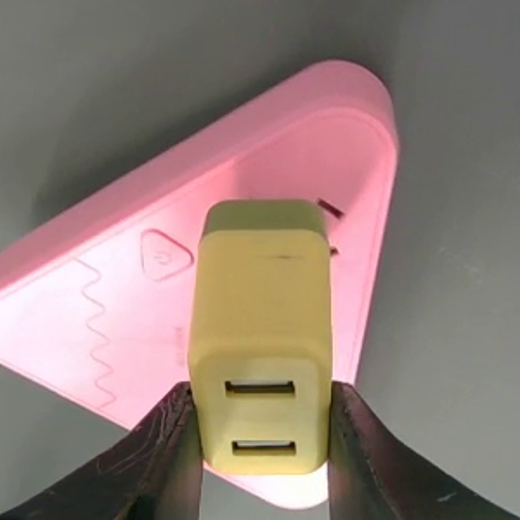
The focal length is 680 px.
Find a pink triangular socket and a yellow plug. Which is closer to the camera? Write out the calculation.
Pink triangular socket: pixel (80, 307), depth: about 18.5 cm
Yellow plug: pixel (260, 330), depth: about 12.7 cm
Compare the depths: 12.7 < 18.5
Answer: yellow plug
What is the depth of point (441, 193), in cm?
18.8
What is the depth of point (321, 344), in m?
0.125
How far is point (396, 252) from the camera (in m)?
0.204
